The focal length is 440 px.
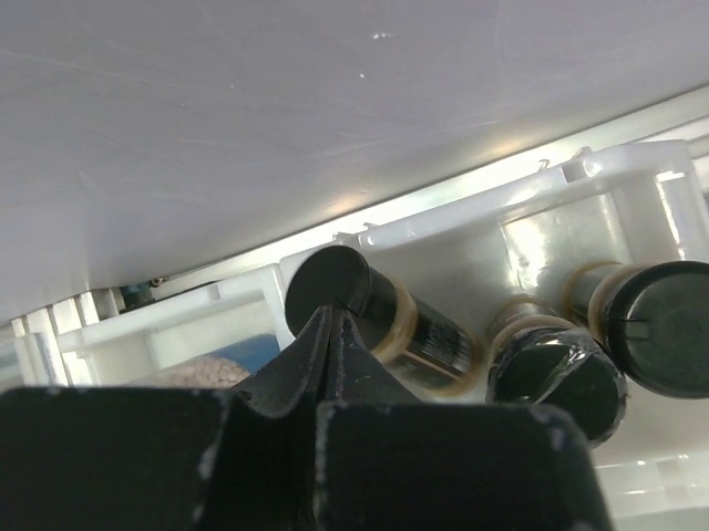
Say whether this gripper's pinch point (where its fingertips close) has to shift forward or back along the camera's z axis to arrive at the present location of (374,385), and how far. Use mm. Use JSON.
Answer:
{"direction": "back", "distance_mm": 67}

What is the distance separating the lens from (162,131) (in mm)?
107

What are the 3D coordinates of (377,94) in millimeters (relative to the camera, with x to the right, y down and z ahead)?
(7, -49, 122)

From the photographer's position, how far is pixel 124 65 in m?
0.08

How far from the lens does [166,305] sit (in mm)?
218

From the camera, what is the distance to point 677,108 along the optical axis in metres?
0.23

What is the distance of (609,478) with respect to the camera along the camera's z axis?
15.9 centimetres

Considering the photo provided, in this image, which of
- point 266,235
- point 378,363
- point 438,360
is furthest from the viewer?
point 266,235

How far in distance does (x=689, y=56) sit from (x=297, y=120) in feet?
0.53

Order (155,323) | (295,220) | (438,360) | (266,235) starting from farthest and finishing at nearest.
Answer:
1. (266,235)
2. (295,220)
3. (155,323)
4. (438,360)

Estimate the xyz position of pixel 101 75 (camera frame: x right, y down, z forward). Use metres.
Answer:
(-0.047, -0.036, 0.080)

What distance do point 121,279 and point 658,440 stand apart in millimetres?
321

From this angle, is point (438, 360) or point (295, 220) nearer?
point (438, 360)

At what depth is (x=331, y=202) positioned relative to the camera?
0.26 meters

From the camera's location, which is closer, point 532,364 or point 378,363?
point 378,363

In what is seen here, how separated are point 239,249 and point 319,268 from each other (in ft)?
0.55

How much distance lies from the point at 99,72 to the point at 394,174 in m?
0.16

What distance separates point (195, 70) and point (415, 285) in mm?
189

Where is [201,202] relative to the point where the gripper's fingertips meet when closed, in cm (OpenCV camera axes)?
(-5.6, -4.4, 2.8)

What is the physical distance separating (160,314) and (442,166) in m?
0.17

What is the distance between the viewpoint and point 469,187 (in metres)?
0.28

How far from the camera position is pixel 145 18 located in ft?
0.22

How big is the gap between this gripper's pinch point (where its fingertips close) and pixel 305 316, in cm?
2.2

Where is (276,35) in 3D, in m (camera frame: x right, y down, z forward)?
(-0.015, -0.045, 0.083)

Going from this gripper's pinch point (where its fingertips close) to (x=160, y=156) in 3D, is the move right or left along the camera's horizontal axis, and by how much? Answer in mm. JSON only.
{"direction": "left", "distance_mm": 49}

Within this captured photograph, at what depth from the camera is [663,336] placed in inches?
4.97
